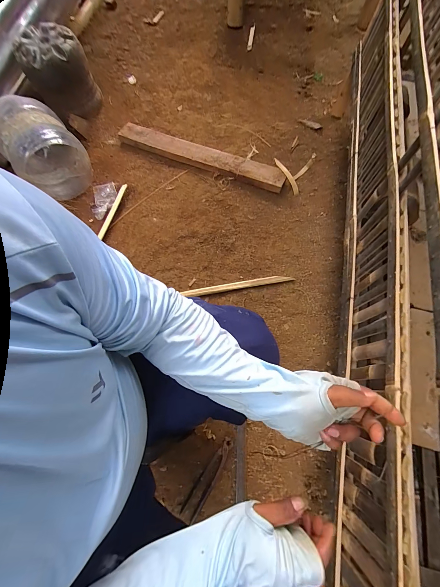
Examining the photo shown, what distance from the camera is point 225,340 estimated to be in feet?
1.139

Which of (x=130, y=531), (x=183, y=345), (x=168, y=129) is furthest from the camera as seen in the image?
(x=168, y=129)

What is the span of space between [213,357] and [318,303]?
0.603 metres

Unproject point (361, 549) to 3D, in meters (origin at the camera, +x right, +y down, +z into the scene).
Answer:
(0.217, 0.393, 0.383)

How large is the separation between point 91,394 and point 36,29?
170.8 cm

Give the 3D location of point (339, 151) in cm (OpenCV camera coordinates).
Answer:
(50.3, -59.8, 105.1)

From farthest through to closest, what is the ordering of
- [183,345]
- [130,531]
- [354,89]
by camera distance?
[354,89], [130,531], [183,345]

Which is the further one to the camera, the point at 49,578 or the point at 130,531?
the point at 130,531

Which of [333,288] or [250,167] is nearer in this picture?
[333,288]

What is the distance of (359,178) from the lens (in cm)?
67.1

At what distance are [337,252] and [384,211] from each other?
14.63 inches

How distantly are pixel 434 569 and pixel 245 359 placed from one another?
1.690 ft

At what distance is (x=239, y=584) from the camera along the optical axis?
0.286m

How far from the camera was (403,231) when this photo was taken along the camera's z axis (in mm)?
451

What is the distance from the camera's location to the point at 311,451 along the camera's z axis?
68.5cm

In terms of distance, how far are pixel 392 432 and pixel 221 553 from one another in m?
0.268

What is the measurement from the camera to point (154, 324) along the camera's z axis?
0.301 metres

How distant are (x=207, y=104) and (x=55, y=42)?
0.702 metres

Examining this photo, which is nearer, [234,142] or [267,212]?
[267,212]

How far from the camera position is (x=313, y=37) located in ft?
4.410

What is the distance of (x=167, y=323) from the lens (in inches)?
13.05

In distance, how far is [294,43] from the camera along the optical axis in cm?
130.5

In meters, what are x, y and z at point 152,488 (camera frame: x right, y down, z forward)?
(-0.131, 0.379, 0.486)
